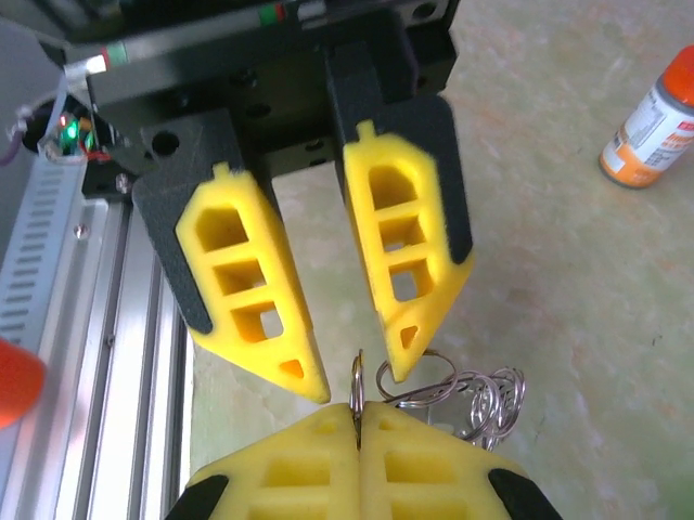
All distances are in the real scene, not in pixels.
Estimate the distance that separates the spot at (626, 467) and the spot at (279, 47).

Around 31.1 cm

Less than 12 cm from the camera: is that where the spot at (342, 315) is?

No

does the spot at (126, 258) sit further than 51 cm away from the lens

No

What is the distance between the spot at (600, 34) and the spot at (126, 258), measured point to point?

Around 58.1 cm

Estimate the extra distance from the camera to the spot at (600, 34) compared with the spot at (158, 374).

Around 22.6 cm

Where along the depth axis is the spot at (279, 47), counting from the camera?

Around 9.3 cm

